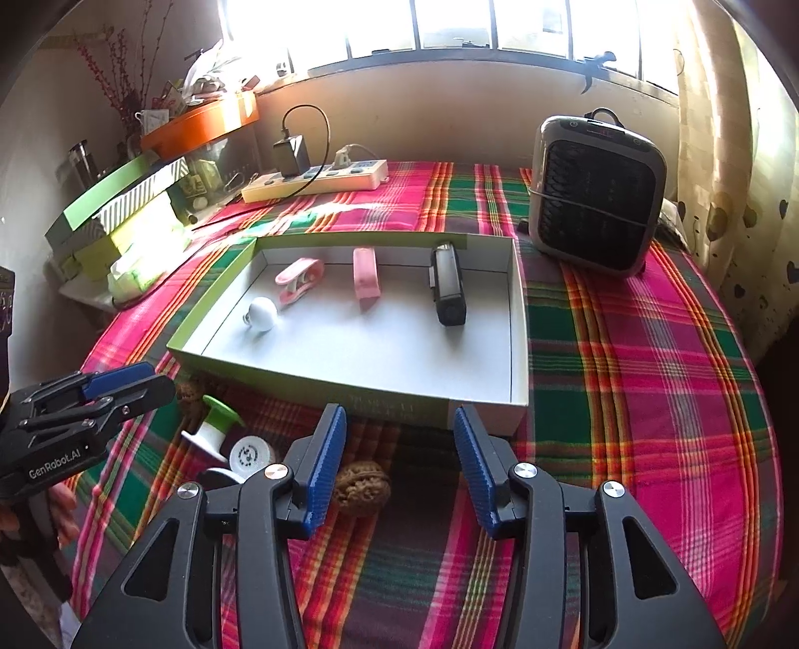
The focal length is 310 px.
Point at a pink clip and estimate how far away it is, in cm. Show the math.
Location: (303, 273)
Edge pixels: (279, 293), (320, 260)
Size in the image = √((320 - 279)² + (293 - 260)²) = 53 px
Physical size ≈ 4.5 cm
Depth = focal length × physical size / size in the image = 310 × 4.5 / 53 = 26.3 cm
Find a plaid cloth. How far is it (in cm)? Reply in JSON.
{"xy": [644, 393], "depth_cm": 15.5}
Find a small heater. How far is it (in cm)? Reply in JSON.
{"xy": [598, 176], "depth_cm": 17.7}
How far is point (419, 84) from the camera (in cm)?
42.5
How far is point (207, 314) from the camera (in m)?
0.22
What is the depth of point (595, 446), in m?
0.14
